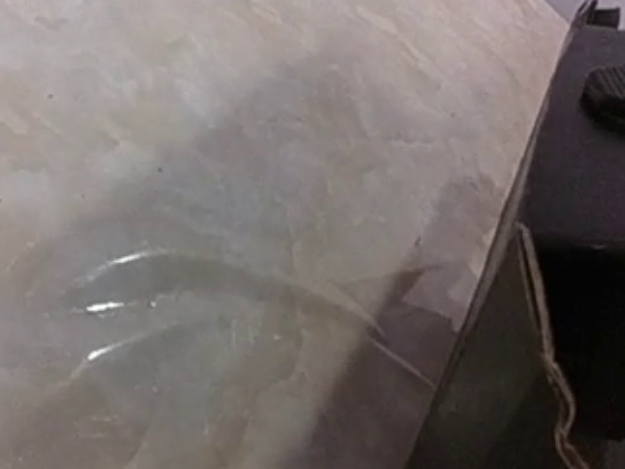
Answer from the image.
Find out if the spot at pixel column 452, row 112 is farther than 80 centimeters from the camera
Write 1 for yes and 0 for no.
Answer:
0
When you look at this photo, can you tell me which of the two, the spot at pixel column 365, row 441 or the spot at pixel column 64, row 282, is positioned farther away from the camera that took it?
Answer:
The spot at pixel column 365, row 441, by depth.
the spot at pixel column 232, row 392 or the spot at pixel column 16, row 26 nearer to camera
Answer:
The spot at pixel column 232, row 392 is in front.
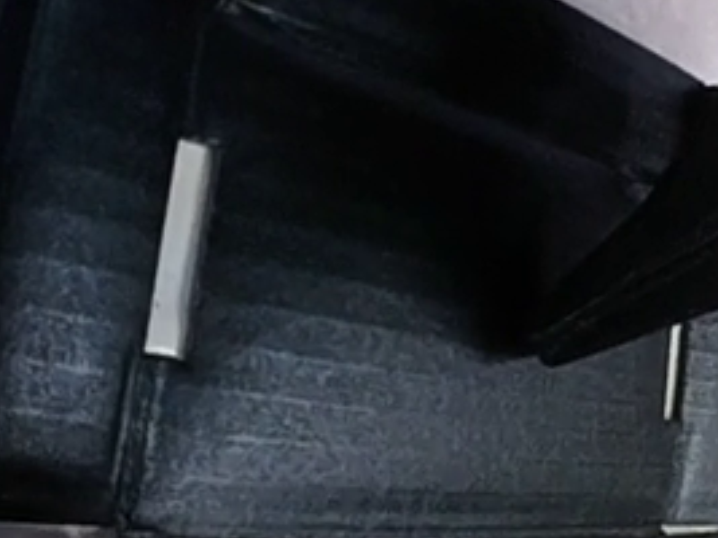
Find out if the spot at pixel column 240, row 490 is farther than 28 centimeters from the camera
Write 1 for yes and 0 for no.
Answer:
0
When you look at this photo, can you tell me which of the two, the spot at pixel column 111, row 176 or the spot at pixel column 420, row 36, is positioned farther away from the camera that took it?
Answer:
The spot at pixel column 420, row 36, by depth.
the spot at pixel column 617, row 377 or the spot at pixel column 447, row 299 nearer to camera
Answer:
The spot at pixel column 447, row 299 is in front.
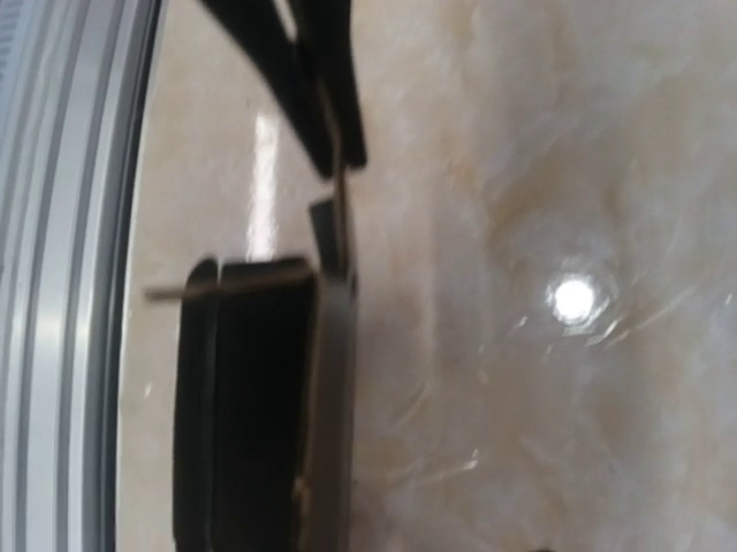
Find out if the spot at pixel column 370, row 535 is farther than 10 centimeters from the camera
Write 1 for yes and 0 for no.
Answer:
1
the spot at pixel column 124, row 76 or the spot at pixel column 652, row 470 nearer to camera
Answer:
The spot at pixel column 652, row 470 is in front.
